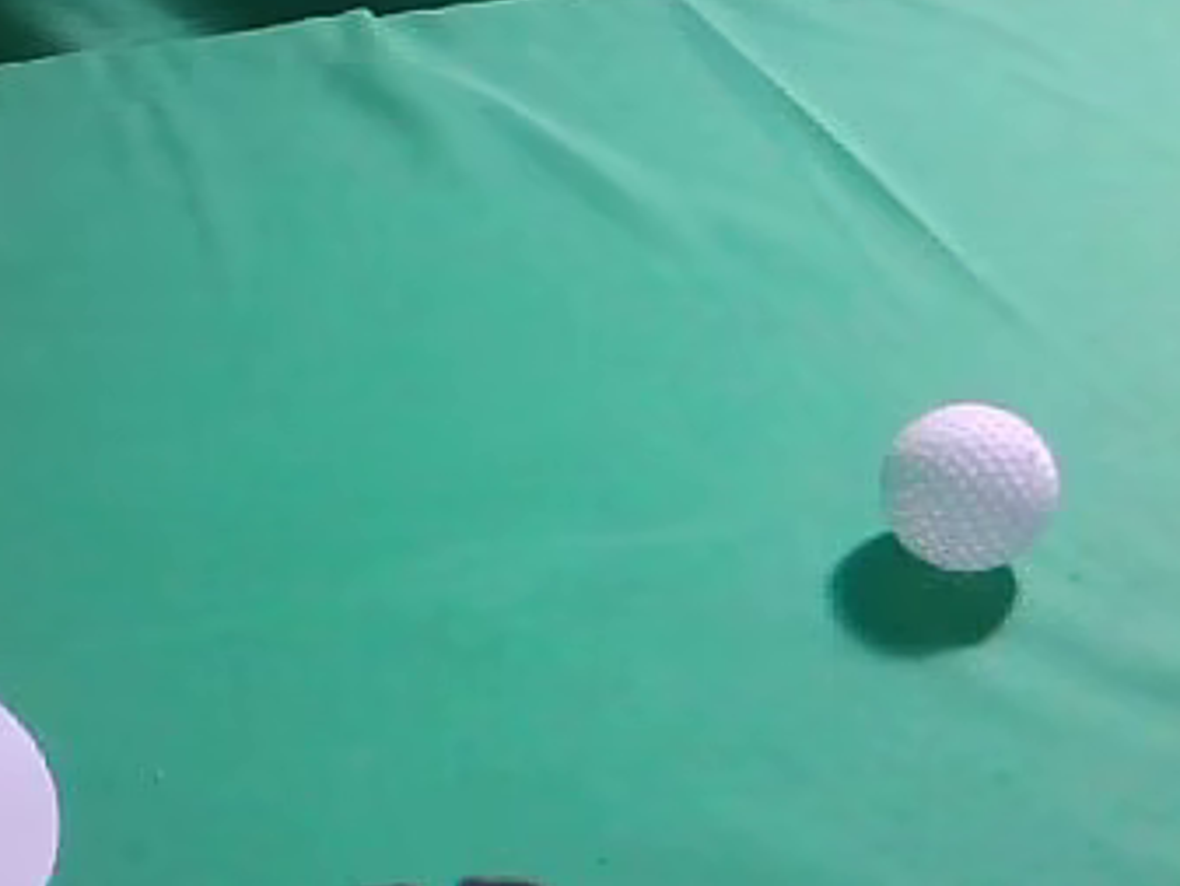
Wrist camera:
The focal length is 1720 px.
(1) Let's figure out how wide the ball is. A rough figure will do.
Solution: 4 centimetres.
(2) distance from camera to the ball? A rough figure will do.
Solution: 39 centimetres.
